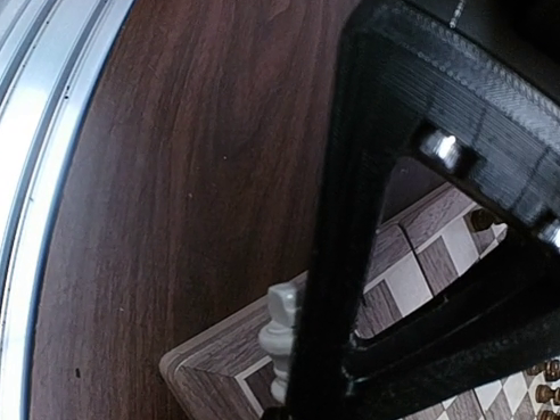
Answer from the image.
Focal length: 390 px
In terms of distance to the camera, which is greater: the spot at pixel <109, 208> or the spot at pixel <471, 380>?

The spot at pixel <109, 208> lies farther out.

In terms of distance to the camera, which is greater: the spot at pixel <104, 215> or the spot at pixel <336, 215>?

The spot at pixel <104, 215> lies farther out.

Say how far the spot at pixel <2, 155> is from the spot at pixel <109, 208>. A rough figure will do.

It comes to 6 centimetres.

